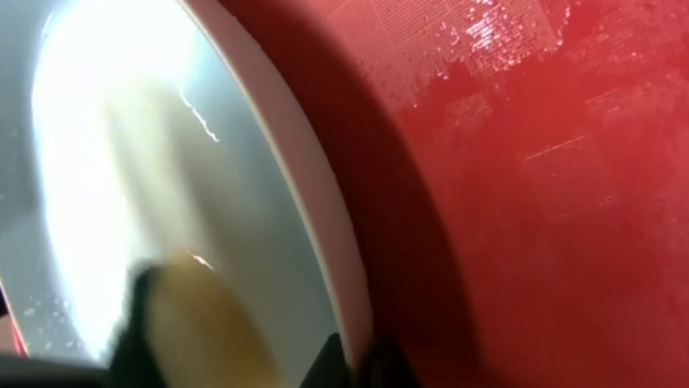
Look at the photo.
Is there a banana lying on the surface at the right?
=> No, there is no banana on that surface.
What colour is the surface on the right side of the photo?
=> Red
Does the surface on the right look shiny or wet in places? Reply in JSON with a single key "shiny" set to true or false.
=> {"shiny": true}
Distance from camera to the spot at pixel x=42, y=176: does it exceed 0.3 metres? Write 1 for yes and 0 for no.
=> 0
